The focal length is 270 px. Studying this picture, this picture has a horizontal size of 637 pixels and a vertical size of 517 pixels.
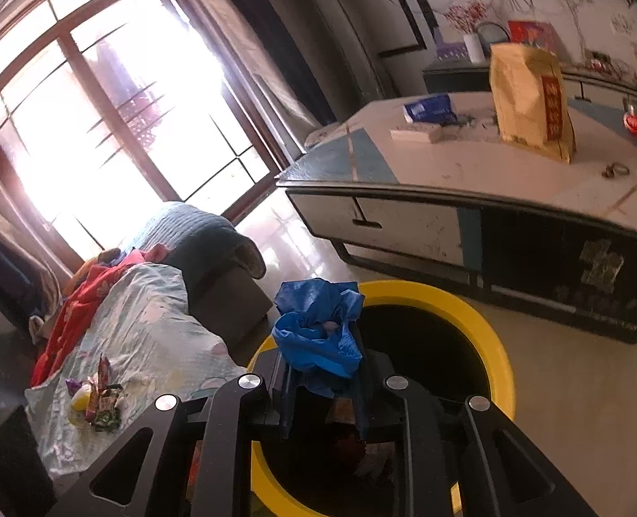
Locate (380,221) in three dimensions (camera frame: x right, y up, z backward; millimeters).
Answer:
(172, 104, -742)

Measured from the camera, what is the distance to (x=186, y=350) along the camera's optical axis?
0.979 ft

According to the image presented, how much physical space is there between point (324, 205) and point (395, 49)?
181.1cm

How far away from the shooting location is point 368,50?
1.623 m

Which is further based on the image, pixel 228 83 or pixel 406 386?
pixel 228 83

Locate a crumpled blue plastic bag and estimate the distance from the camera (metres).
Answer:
(320, 331), 0.101 metres

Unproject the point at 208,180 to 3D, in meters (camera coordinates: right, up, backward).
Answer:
(-0.810, 0.575, -1.849)

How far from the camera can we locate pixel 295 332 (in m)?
0.097

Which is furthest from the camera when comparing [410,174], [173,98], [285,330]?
[173,98]

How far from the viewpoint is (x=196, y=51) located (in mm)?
1425

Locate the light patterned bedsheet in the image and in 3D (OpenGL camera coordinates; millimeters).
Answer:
(146,318), at (-292, -100, -389)

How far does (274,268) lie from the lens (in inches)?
54.00

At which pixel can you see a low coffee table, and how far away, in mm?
(458,167), 531 mm

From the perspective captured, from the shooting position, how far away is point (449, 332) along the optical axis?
0.837 ft

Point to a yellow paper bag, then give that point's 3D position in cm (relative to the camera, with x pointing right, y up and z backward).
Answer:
(529,104), at (42.6, 31.5, -36.2)

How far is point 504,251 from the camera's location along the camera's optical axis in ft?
1.632

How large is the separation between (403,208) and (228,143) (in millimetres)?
1679

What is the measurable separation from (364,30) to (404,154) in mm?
1728

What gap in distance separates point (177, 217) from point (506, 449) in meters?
1.213

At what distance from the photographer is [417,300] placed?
0.276 metres

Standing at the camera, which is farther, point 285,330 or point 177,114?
point 177,114
